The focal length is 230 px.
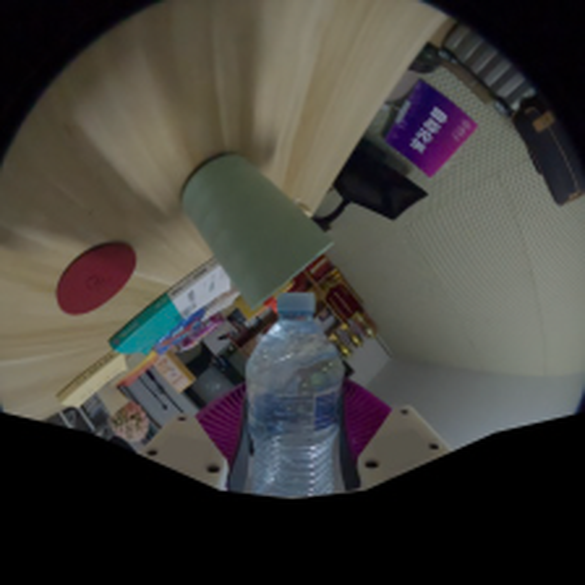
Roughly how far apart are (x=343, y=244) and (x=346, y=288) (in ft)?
2.855

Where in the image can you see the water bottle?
[293, 393]

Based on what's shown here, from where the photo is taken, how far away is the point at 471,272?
1382 millimetres

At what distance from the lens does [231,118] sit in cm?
12.3

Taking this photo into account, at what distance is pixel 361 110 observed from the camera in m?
0.190

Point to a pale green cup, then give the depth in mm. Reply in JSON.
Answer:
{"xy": [254, 215], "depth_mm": 137}

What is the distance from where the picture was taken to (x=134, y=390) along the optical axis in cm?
291.6

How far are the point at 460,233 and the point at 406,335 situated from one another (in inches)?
79.41

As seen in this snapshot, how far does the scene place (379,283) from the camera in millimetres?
2710

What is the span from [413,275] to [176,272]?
2244 mm

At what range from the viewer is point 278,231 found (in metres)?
0.136

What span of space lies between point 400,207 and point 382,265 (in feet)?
3.698

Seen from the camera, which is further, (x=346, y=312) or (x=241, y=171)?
(x=346, y=312)

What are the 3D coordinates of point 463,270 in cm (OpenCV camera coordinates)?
(136.1, -16.8, 144.7)

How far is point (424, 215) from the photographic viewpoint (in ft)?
4.864

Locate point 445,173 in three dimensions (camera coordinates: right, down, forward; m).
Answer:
(0.974, -0.757, 1.069)

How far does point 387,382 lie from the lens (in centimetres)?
325.3

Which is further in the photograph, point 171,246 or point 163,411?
point 163,411

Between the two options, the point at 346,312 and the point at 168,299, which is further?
the point at 346,312
